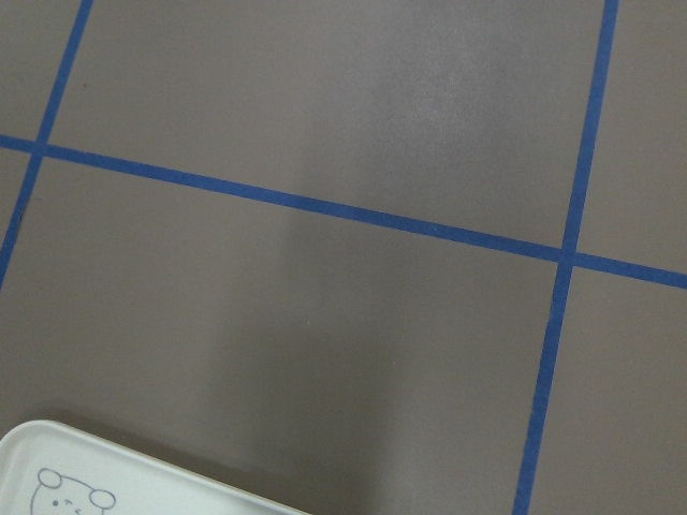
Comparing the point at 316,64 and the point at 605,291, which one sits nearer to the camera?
the point at 605,291

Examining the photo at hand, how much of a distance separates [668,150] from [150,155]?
1.237 ft

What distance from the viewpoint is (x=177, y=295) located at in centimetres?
36.2

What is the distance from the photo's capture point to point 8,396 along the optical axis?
36.1 cm

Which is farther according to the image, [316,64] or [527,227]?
[316,64]

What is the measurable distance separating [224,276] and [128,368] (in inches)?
3.78

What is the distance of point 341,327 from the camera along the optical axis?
1.150ft

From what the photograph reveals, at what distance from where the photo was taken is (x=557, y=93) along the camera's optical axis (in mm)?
359

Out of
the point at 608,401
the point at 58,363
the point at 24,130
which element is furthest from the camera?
the point at 24,130

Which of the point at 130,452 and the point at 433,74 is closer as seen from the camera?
the point at 130,452

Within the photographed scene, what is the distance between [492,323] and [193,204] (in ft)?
0.76

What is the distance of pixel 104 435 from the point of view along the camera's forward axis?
1.158 feet

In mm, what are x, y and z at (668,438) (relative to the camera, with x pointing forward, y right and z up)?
(327, 215, -121)

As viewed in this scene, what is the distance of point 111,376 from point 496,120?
335 millimetres

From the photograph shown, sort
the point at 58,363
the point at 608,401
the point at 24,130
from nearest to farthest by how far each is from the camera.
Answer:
the point at 608,401 → the point at 58,363 → the point at 24,130

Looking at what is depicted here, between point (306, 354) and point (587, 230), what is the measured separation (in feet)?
0.71

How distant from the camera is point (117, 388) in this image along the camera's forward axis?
1.169ft

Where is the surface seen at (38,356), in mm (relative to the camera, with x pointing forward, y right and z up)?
(363, -225, -74)

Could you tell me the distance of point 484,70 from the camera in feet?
1.20

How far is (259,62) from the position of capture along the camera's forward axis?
0.38 metres

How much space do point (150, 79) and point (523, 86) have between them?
28.2cm

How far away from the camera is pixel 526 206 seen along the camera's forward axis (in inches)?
13.84

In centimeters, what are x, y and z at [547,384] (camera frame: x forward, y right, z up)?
(33.6, 13.9, -8.8)
